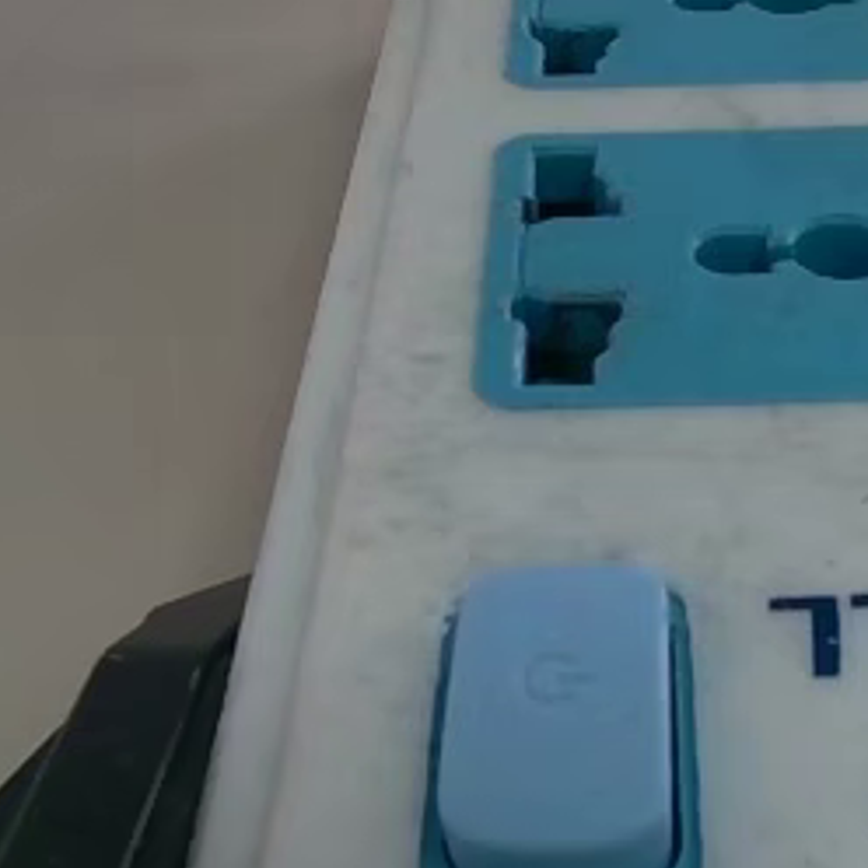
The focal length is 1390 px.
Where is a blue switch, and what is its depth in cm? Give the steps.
Pixel: (558, 740)
Opposite edges: (432, 742), (698, 742)
Apparent size = 698 - 432 = 266 px
Actual size: about 1.3 cm
Distance = focal length * actual size / apparent size = 1390 * 1.3 / 266 = 6.8 cm
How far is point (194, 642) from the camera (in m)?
0.081
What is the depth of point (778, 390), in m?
0.086
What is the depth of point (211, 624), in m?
0.083
